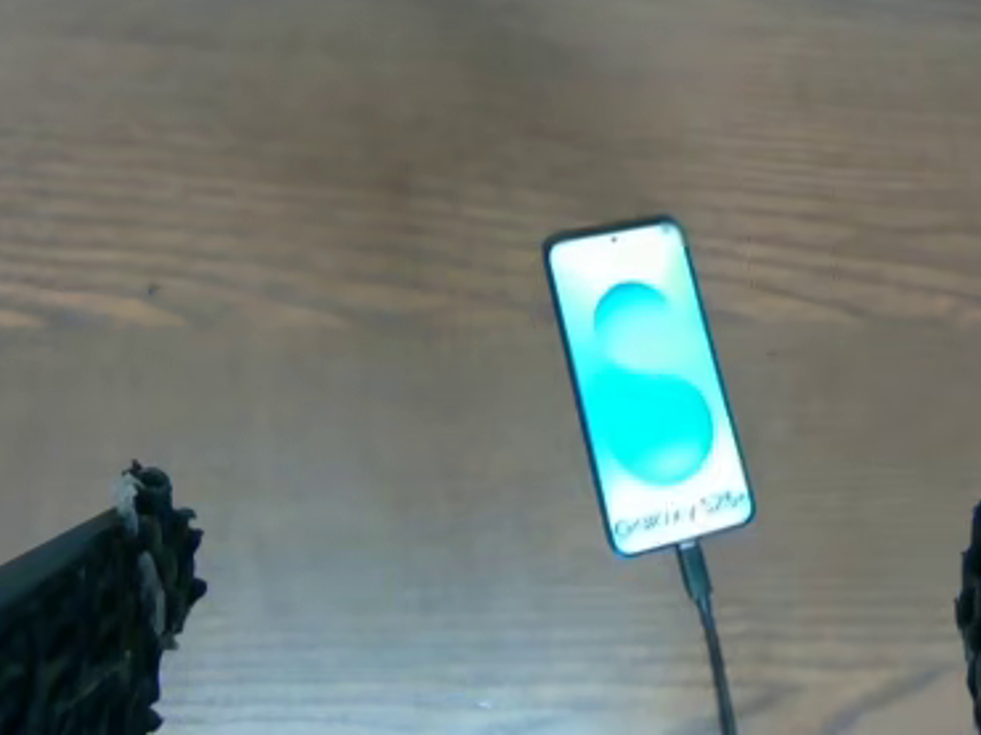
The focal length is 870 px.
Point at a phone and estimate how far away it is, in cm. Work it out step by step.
Position in the image: (666, 460)
Edges: (607, 227), (686, 541)
Apparent span = √((686 − 607)² + (541 − 227)²) = 324 px
Real span ≈ 15.9 cm
Depth = focal length × real span / apparent span = 870 × 15.9 / 324 = 42.7 cm
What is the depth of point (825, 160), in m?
0.496
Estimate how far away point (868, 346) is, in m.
0.470
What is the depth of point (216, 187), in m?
0.416
